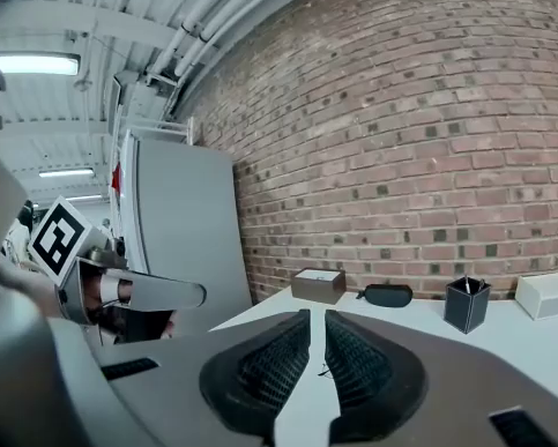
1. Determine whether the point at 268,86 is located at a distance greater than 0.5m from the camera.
Yes
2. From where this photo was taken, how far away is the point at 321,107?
Around 0.662m
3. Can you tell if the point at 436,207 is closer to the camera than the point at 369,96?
Yes
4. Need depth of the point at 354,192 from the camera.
Around 0.615m
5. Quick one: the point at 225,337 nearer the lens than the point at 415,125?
Yes
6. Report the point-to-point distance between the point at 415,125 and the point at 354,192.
Around 0.331m
